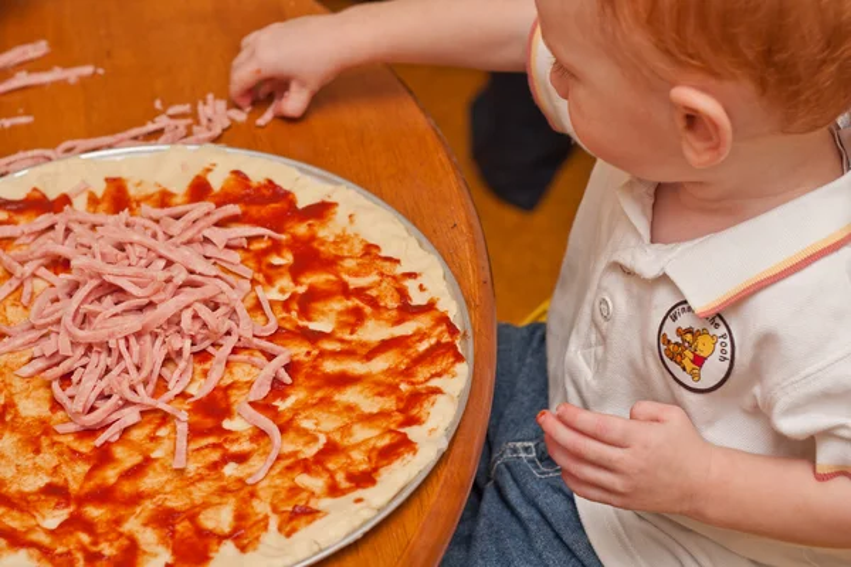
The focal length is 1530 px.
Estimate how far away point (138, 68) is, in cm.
106.0
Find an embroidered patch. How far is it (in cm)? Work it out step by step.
Location: (697, 349)
Endpoints: (670, 309), (721, 386)
Apparent size = √((721 - 670)² + (386 - 309)²) = 92 px
True size ≈ 5.3 cm
Depth = focal length × true size / apparent size = 1530 × 5.3 / 92 = 88.1 cm
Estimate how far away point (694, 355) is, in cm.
87.8
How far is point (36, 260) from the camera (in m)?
0.915
